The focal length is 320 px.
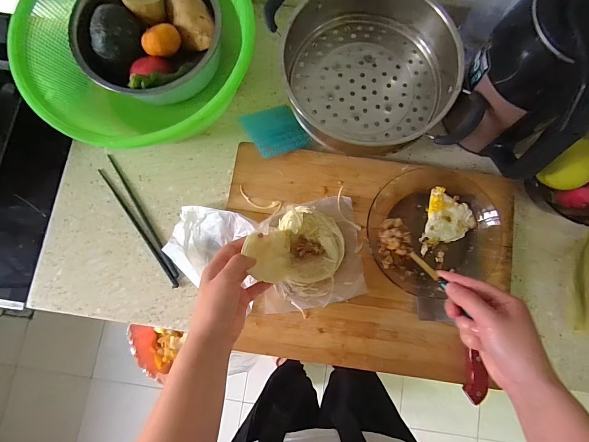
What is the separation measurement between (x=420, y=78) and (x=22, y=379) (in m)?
1.750

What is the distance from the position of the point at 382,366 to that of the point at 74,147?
607 mm

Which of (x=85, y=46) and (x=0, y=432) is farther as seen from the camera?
(x=0, y=432)

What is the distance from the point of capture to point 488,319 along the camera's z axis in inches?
12.30

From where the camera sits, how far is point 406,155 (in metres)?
0.537

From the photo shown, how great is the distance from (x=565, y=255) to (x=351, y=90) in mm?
432

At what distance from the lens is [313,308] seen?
0.481m

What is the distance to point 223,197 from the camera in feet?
1.785

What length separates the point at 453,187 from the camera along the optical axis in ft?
1.568

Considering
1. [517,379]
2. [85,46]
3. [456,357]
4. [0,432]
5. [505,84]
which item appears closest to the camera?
[517,379]

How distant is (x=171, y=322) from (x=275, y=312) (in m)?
0.170

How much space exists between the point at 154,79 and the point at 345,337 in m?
0.477

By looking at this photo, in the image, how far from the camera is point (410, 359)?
1.511 feet

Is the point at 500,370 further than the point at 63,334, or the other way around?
the point at 63,334

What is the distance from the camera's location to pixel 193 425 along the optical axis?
0.329 meters

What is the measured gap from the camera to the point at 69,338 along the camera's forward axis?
1495 mm

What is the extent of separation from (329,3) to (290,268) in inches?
16.24

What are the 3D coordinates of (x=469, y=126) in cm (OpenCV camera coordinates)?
(23.2, -12.5, 40.9)

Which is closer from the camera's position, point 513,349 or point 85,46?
point 513,349

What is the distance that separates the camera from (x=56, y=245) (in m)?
0.551

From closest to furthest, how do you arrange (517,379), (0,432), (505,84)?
(517,379) < (505,84) < (0,432)

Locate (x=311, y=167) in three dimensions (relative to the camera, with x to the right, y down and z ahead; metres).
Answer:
(0.029, -0.086, 0.524)

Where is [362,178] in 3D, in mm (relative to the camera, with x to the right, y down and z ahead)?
(111, -68, 511)
